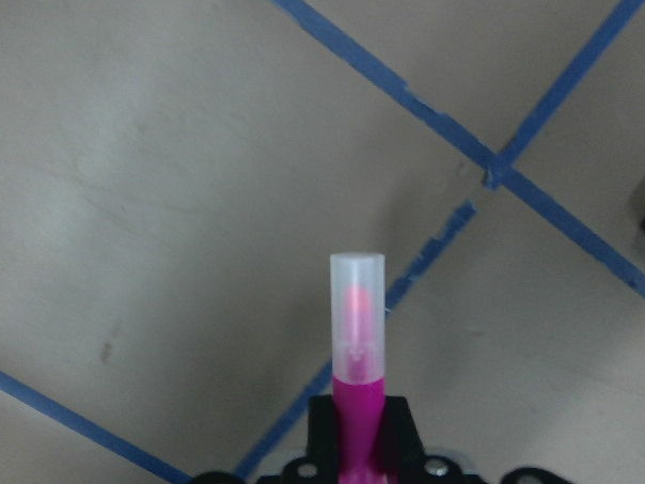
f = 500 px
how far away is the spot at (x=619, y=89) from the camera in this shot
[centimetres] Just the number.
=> 23.4
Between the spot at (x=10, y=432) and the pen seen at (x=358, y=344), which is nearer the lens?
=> pen seen at (x=358, y=344)
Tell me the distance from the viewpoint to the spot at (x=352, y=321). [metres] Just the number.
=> 0.138
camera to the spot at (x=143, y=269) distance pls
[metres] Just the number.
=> 0.242
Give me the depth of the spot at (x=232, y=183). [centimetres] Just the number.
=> 23.4
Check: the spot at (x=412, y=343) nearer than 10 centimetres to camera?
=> no
